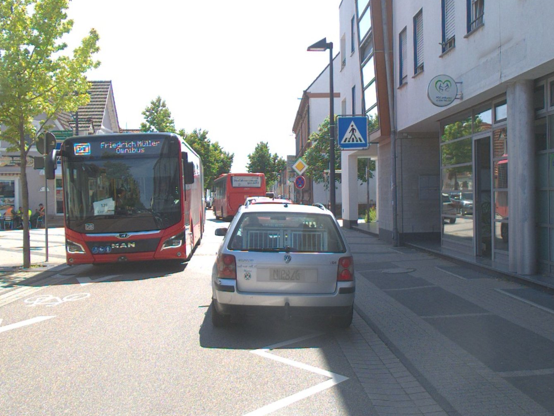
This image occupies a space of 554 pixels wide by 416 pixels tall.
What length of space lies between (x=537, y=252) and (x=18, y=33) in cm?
1167

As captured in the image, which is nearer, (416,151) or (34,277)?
(34,277)

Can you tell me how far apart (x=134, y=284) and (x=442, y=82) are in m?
7.02

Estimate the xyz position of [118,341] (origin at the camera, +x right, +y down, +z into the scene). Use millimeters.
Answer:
(-1741, 1405, 7432)

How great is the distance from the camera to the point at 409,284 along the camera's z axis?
11841 mm

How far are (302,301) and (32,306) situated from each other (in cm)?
496

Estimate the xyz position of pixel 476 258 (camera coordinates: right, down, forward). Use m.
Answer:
(4.16, 1.00, 13.84)

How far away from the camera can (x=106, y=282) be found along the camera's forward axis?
12.9 m

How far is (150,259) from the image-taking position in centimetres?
1453

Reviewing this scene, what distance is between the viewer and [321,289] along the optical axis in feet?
24.0

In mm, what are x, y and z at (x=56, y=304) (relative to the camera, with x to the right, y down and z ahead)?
(-3373, 1406, 10327)

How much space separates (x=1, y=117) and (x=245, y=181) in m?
26.8

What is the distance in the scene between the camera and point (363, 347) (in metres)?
7.06

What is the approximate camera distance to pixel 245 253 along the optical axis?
7342 mm

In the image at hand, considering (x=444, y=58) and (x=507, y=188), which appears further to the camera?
(x=444, y=58)

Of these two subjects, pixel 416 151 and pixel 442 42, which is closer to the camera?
pixel 442 42

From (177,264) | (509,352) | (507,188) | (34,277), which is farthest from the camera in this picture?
(177,264)

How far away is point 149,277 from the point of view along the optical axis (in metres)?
13.5

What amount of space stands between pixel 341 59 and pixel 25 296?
23.2m

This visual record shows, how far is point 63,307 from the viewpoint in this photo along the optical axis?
32.6 feet

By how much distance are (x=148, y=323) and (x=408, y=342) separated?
3.30 meters

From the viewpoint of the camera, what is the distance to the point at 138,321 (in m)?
8.57

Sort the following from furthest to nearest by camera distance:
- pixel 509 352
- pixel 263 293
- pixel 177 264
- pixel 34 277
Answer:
pixel 177 264 → pixel 34 277 → pixel 263 293 → pixel 509 352
